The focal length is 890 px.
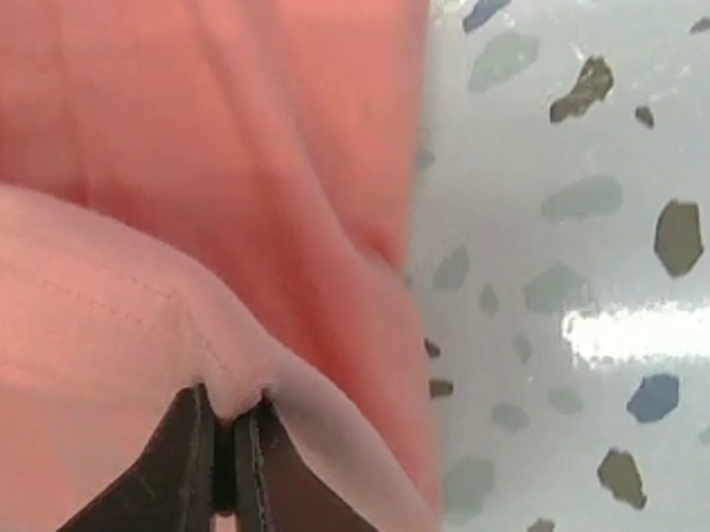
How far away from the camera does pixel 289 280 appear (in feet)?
0.815

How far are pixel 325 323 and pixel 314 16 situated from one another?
0.083 m

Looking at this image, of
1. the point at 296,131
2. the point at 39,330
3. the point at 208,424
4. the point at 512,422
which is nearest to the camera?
the point at 208,424

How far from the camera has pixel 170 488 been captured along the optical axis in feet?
0.313

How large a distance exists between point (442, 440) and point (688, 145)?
106mm

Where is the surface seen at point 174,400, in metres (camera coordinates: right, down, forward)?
(-0.028, 0.021, 0.136)

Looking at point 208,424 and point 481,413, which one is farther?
point 481,413

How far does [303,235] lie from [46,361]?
0.101 metres

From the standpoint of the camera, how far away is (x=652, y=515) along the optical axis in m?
0.267

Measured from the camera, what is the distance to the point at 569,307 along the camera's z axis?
258mm

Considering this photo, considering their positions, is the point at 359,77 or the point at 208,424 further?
the point at 359,77

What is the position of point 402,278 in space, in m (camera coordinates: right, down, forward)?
(0.013, 0.004, 0.256)

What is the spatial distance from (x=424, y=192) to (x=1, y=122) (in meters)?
0.127

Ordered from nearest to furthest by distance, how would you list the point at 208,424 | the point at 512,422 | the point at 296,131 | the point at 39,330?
the point at 208,424 → the point at 39,330 → the point at 296,131 → the point at 512,422

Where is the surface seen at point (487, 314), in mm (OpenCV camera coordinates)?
(37, 14, 261)

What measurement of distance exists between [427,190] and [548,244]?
37mm

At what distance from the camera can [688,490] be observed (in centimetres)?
26.4

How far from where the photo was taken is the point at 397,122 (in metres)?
0.247

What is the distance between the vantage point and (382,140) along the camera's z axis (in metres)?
0.247

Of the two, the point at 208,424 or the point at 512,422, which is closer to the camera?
the point at 208,424

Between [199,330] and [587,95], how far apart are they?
14.6cm

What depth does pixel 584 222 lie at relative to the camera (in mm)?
252

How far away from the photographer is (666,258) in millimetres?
252
